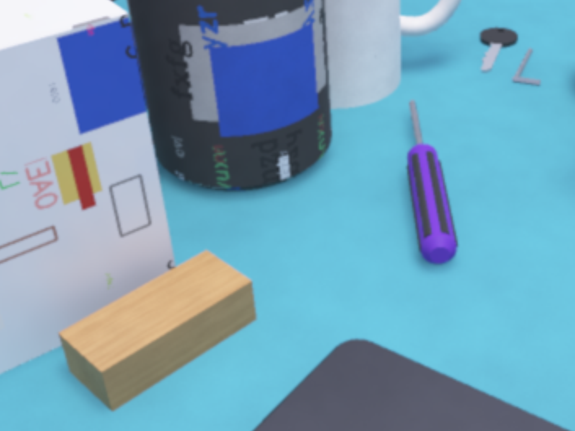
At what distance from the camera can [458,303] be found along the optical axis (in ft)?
1.101

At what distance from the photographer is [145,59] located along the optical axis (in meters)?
0.384

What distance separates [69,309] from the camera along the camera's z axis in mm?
329

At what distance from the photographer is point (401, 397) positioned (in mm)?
284

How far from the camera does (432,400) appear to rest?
0.925 feet

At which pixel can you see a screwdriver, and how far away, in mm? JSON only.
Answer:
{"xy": [430, 199], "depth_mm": 366}

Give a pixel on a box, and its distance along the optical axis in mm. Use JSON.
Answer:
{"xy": [12, 145], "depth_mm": 289}

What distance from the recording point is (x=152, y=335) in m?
0.308

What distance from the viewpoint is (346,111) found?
46.0cm

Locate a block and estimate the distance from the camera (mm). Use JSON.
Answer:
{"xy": [158, 329], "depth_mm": 311}

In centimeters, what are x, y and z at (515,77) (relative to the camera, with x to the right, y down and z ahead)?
(12.0, -7.3, 47.2)

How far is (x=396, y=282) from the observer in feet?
1.143
